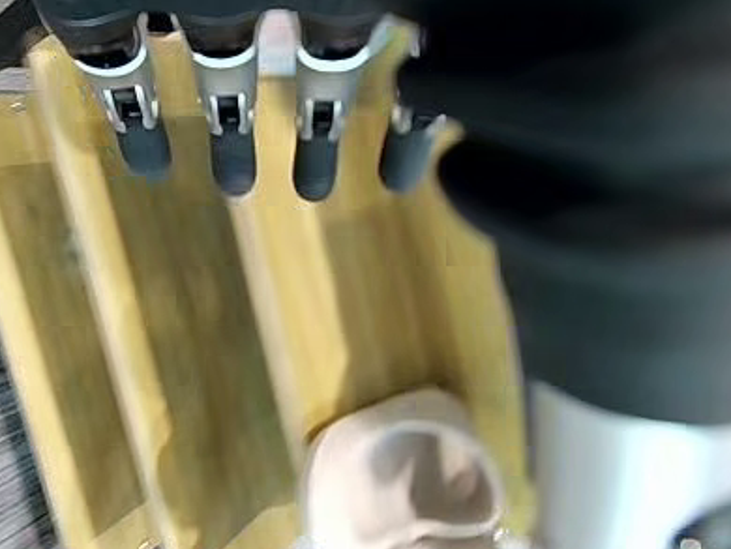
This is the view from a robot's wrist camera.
<question>At what distance from the camera does pixel column 92, row 143 appear?</question>
<answer>About 50 centimeters</answer>
<question>Would you say pixel column 36, row 538 sits under 40 centimeters away from the camera?</question>
<answer>No</answer>
<question>Does pixel column 205, row 426 appear deeper in the image than pixel column 608, row 306?</question>
<answer>Yes</answer>
<question>Check: pixel column 23, row 491 nearer than 200 centimeters to camera?</question>
<answer>Yes</answer>
<question>Guess how far pixel column 143, row 403 is from the lens.</question>
<answer>About 52 centimeters</answer>
